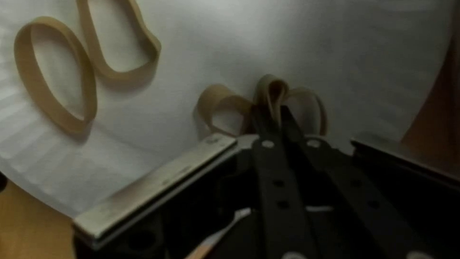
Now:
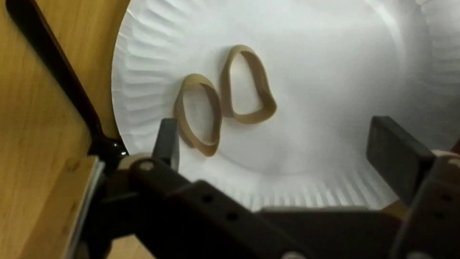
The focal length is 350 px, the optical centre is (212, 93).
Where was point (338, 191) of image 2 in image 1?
hidden
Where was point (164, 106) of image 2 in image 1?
[5, 66]
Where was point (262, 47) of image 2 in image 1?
out of view
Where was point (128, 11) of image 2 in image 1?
out of view
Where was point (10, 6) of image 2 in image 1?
out of view
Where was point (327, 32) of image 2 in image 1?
out of view
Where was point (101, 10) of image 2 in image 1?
out of view
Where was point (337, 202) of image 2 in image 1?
hidden
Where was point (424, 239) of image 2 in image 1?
on the gripper
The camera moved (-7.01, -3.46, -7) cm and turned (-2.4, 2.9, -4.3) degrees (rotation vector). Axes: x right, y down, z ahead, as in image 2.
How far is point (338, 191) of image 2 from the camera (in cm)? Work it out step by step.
In image 1: hidden, so can't triangulate
Depth ≈ 25.8 cm
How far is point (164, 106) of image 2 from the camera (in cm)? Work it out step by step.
In image 1: (5, 66)
Lens distortion: small
With the camera's turn undone = (5, 66) rotated by (2.4, -2.9, 4.3) degrees = (-18, 33)
Disparity in x = -18 - 164 = -182 px
Pixels from centre = -18 - 212 = -230 px
Depth = (focal length · move right - pixels from centre · move ahead) / disparity = (350 · (-7.01) - (-230) · (-7)) / (-182) = (-2453.5 - 1610) / (-182) = -4063.5 / (-182) = 22.3 cm
